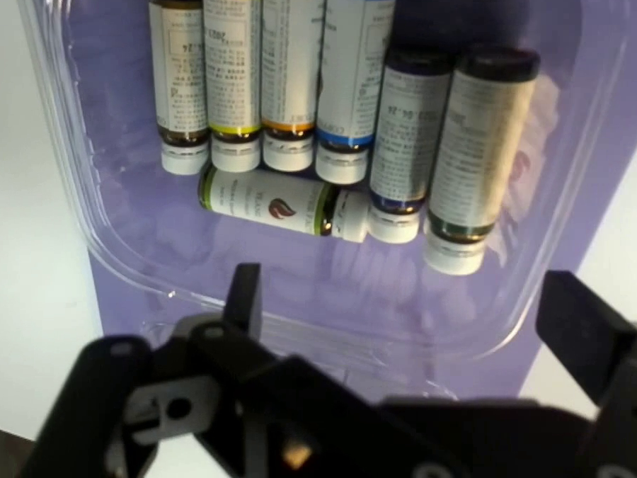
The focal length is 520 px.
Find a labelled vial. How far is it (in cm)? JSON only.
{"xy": [496, 71], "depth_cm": 17.0}
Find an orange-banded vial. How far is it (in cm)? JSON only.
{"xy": [294, 54], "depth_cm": 19.3}
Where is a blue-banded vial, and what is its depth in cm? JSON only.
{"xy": [417, 68], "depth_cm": 18.5}
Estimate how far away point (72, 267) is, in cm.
33.2
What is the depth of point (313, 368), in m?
0.097
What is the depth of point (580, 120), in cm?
19.4
